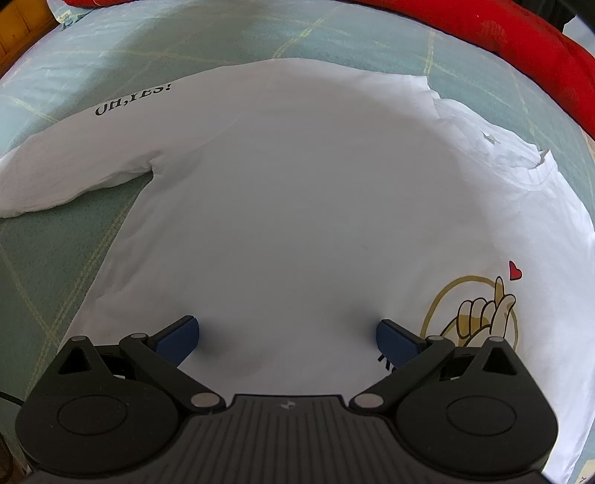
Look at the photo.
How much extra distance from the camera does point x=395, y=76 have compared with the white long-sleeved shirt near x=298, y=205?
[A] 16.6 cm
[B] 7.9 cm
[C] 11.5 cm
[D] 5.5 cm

[D] 5.5 cm

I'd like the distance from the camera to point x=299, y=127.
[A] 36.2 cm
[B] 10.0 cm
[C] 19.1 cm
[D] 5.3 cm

[C] 19.1 cm

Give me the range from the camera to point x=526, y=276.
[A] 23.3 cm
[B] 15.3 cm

[B] 15.3 cm

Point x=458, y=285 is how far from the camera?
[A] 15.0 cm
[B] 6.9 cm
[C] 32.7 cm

[A] 15.0 cm

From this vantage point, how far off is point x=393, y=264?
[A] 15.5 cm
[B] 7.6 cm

[A] 15.5 cm

